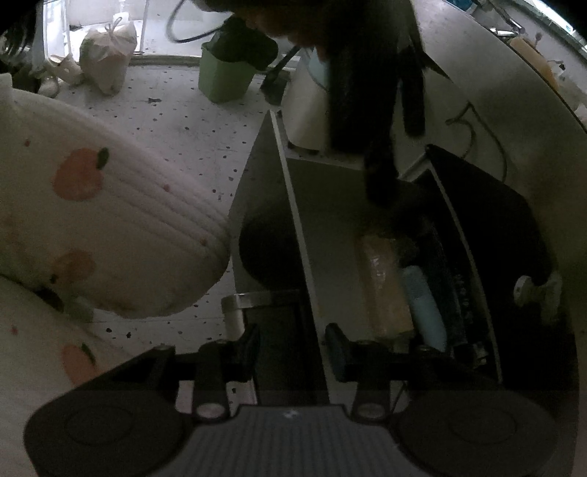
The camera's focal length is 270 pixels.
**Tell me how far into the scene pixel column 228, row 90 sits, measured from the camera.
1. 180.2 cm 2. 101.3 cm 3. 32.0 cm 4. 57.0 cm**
2

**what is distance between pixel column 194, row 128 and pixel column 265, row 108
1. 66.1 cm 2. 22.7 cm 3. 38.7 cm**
3

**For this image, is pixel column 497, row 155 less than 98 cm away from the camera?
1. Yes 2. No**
1

